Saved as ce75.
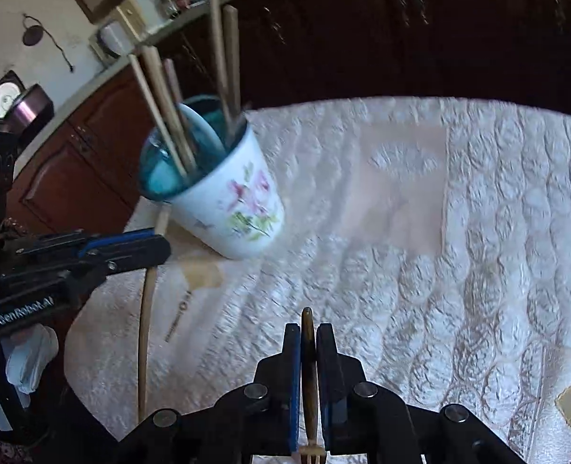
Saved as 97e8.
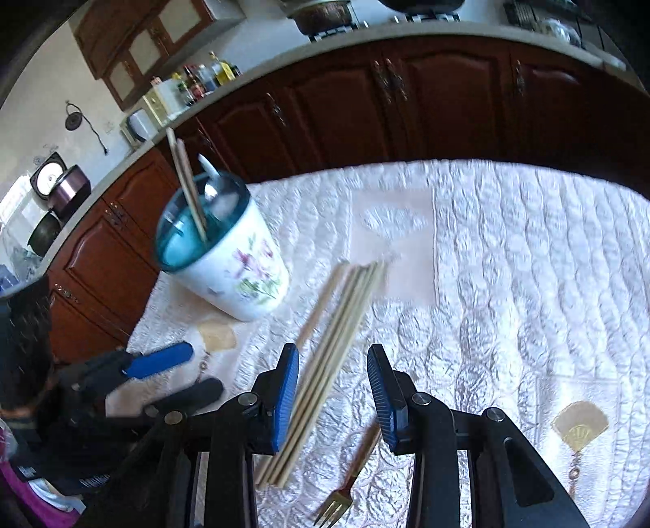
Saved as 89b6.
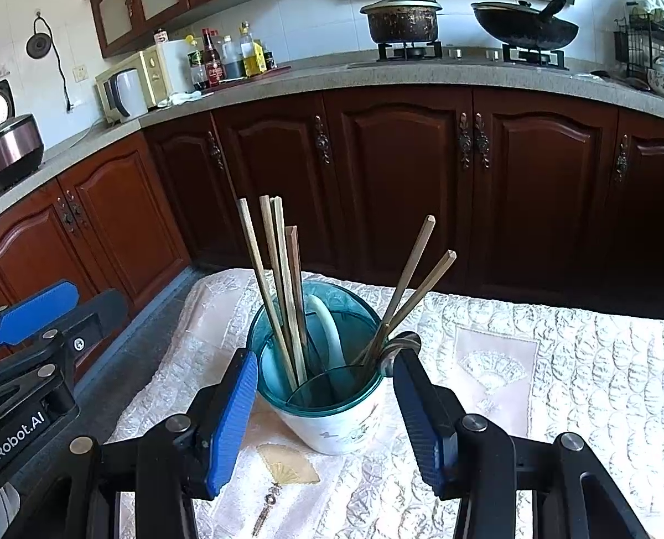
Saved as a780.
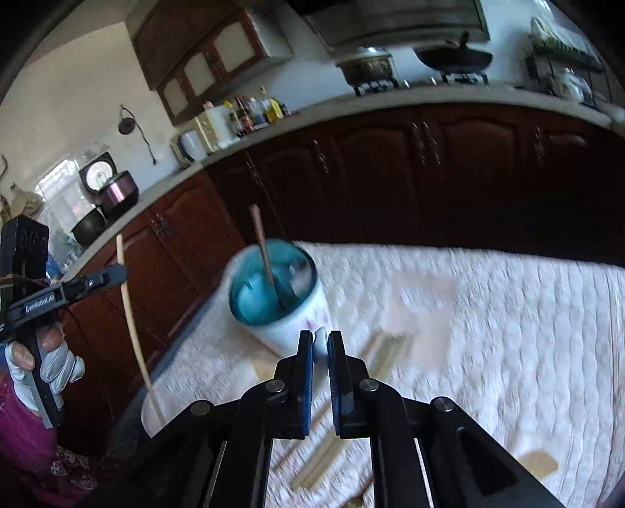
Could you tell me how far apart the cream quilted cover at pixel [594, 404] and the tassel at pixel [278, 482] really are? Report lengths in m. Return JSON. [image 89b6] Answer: {"result_m": 0.354}
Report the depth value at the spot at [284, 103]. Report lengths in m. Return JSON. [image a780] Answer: {"result_m": 1.274}
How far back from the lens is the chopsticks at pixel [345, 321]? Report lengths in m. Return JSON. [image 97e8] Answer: {"result_m": 0.234}
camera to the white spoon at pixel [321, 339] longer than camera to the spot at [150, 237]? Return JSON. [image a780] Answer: {"result": false}
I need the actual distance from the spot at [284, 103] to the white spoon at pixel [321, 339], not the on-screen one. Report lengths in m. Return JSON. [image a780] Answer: {"result_m": 1.658}
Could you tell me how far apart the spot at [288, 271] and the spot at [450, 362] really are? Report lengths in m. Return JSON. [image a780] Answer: {"result_m": 0.250}
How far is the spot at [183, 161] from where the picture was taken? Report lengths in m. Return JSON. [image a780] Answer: {"result_m": 1.463}
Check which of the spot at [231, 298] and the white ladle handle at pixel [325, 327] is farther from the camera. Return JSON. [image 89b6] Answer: {"result": "spot at [231, 298]"}
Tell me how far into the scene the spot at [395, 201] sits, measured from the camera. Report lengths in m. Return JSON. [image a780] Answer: {"result_m": 0.897}
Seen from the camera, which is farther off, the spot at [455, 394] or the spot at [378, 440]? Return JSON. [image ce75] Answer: {"result": "spot at [455, 394]"}
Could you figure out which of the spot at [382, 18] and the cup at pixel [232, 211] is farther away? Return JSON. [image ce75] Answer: {"result": "spot at [382, 18]"}
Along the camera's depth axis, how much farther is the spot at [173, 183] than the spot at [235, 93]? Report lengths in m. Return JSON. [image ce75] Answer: {"result_m": 0.083}
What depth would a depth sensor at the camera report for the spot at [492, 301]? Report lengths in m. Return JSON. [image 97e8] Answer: {"result_m": 0.190}
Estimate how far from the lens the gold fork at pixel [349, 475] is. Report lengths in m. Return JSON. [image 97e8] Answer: {"result_m": 0.151}
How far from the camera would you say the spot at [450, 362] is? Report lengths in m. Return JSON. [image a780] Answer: {"result_m": 0.252}
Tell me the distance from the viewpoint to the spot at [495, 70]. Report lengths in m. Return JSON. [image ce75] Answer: {"result_m": 0.573}
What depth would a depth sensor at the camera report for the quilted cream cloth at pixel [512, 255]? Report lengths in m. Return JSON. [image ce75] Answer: {"result_m": 0.185}
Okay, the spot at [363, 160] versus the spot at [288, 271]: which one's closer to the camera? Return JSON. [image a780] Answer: {"result": "spot at [288, 271]"}
